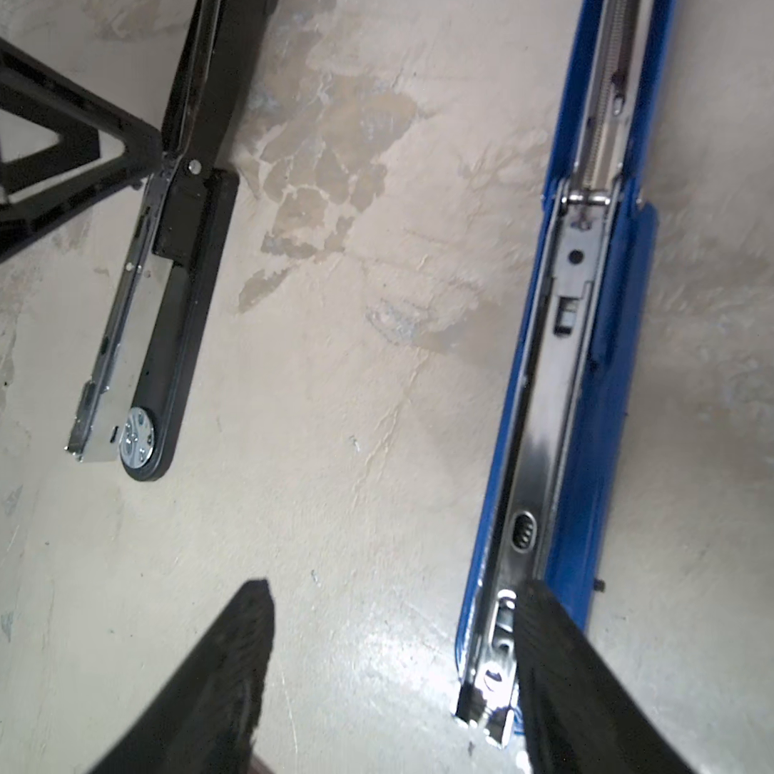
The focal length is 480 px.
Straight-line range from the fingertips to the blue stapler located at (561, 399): 6.8 cm.
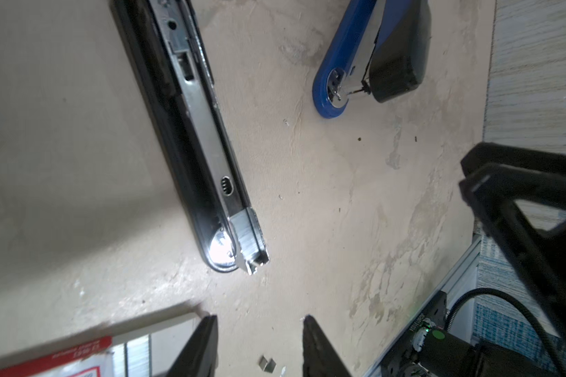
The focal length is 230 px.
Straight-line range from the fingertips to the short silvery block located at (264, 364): 13.2 cm.
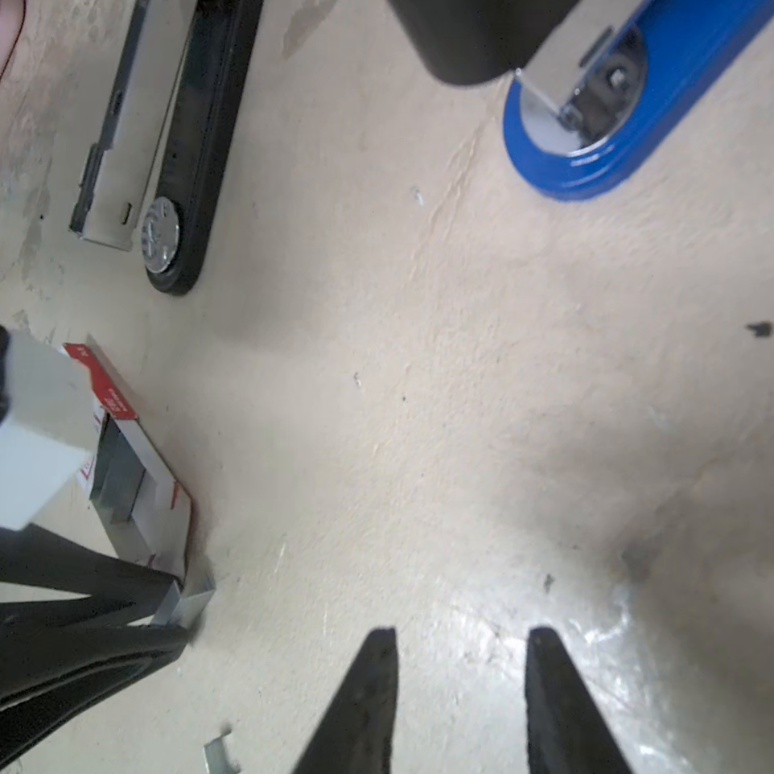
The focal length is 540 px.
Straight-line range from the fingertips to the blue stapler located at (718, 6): 12.2 cm.
